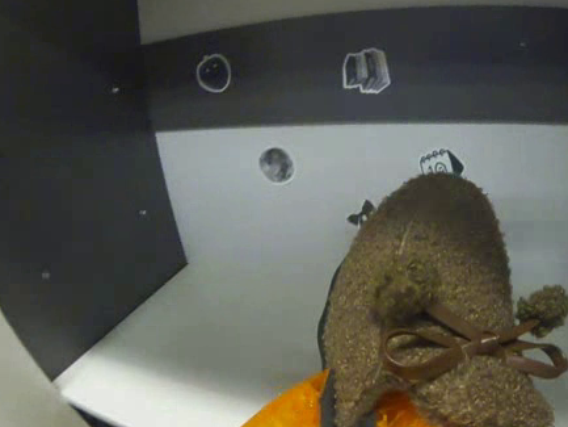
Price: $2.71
**Now find how far the spot at pixel [59, 227] is from the fuzzy brown slipper at pixel [440, 309]. [cm]**
36.5 centimetres.

**Which has the lower depth value, the fuzzy brown slipper at pixel [440, 309] or the spot at pixel [270, 314]?**
The fuzzy brown slipper at pixel [440, 309].

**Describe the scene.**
A fuzzy brown item with a brown bow and pom-poms is in the foreground, with something bright orange below it. Behind it is a white and dark grey surface like the inside of a box or shelf. Several small black-and-white stickers, including a bow tie and a stack of books, are on the back wall.

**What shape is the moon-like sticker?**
Round

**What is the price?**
The price is $2.71.

**which one is more distant the spot at pixel [59, 227] or the spot at pixel [487, 55]**
The spot at pixel [59, 227].

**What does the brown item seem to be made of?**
It seems to be made of a fuzzy, textured fabric.

